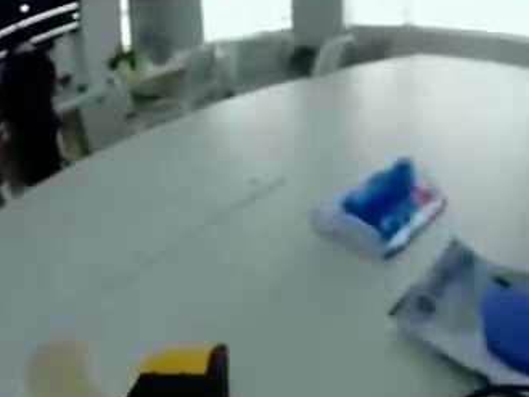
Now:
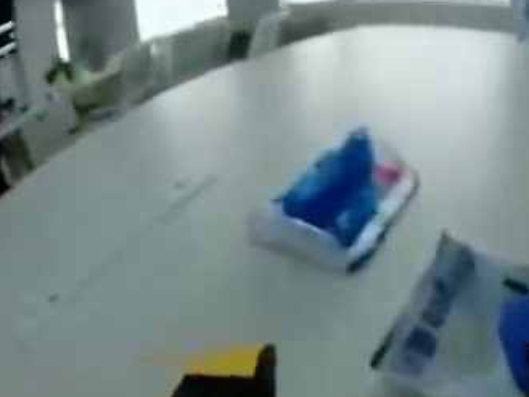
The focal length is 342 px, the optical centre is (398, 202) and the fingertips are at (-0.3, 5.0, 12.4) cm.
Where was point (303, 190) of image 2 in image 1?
[356, 197]
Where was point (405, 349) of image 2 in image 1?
[413, 309]
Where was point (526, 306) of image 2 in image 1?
[503, 295]
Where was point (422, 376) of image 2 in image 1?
[422, 326]
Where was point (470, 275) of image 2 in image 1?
[467, 269]
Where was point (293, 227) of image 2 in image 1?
[348, 221]
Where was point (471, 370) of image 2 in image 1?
[459, 329]
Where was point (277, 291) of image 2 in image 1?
[333, 268]
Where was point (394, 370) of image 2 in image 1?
[405, 320]
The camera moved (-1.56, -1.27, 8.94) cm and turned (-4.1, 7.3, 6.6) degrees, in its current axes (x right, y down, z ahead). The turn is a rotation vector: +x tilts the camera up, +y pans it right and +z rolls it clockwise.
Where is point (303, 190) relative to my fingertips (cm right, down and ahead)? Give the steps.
Match in image 1: (356, 197)
Lens distortion: too large to triangulate
Depth ~ 23.7 cm
Right of the camera ~ -6.8 cm
Down from the camera ~ -0.9 cm
Offset = (right, down, depth) - fingertips = (-6.8, -0.9, 23.7) - (-0.3, 5.0, 12.4) = (-6.5, -5.9, 11.3) cm
Would closing now pinch that exact spot? no
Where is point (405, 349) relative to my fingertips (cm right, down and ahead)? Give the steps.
Match in image 1: (413, 309)
Lens distortion: too large to triangulate
Depth ~ 15.8 cm
Right of the camera ~ 0.3 cm
Down from the camera ~ 7.2 cm
Offset = (right, down, depth) - fingertips = (0.3, 7.2, 15.8) - (-0.3, 5.0, 12.4) = (0.6, 2.2, 3.4) cm
Would closing now pinch that exact spot? no
